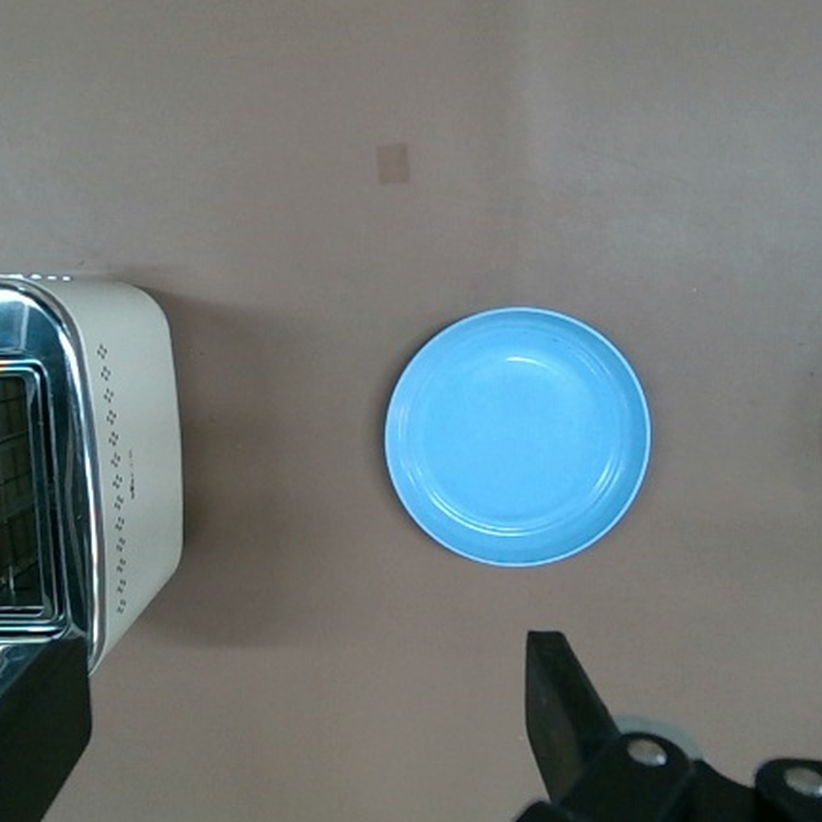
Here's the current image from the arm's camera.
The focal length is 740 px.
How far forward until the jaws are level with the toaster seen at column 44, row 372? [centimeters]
24.7 centimeters.
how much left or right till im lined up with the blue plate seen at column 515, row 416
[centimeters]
Right: 13.0 centimeters.
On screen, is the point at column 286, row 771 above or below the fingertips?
Below.
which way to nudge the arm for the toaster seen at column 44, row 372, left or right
Left.
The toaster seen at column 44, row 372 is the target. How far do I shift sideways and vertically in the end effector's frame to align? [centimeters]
Left: 16.4 centimeters / up: 4.1 centimeters.
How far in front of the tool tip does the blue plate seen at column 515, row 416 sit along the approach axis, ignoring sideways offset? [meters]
0.406 meters.
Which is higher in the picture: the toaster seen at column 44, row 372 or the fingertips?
The toaster seen at column 44, row 372.
